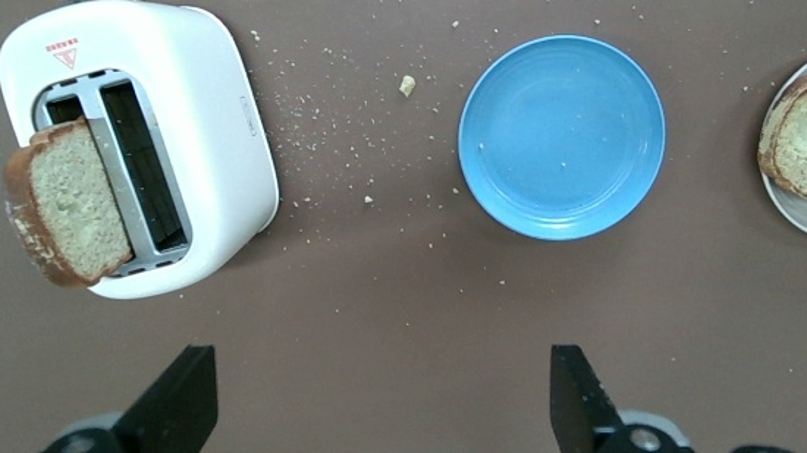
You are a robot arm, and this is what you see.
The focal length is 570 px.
To fit around the blue plate, the fingers should spread 20 centimeters.
Relative to the camera, the blue plate sits at a depth of 56 centimeters.
The toaster appears at a camera distance of 40 centimeters.
